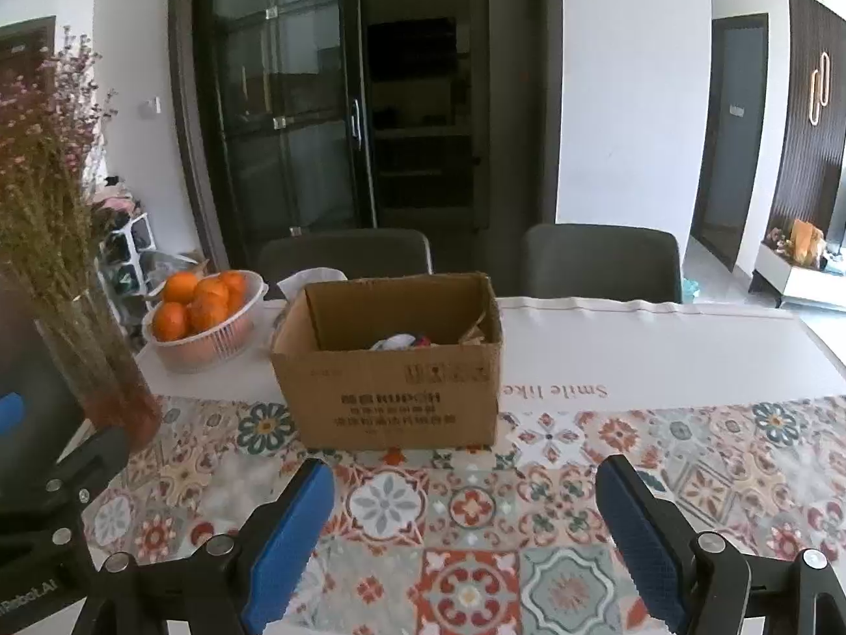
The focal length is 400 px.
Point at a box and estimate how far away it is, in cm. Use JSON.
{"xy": [350, 397], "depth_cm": 40.3}
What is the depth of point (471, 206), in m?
1.78
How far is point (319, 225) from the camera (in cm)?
161.9
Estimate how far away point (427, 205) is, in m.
1.80
